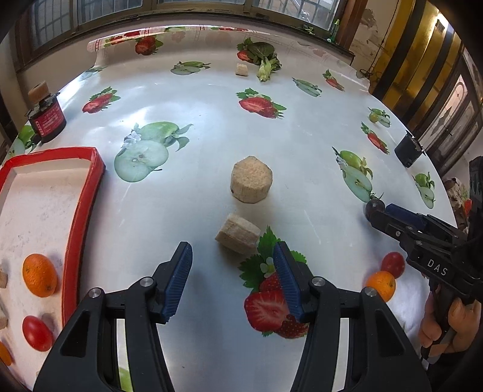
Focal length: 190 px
Q1. width of the tan cut chunk @ <252, 177> (centimetres)?
A1. ~3.3 centimeters

Q2. The beige rough-cut wooden block @ <242, 70> is how far from the camera (centimetres)?
A2. ~30.7 centimeters

Q3. From this vantage point, how far off is the tan cut chunk @ <252, 177> (centimetres)?
A3. ~14.6 centimeters

Q4. How much is the distance from the beige rough-cut wooden block @ <242, 70> to the tan cut chunk @ <252, 177> (centimetres)?
A4. ~28.8 centimeters

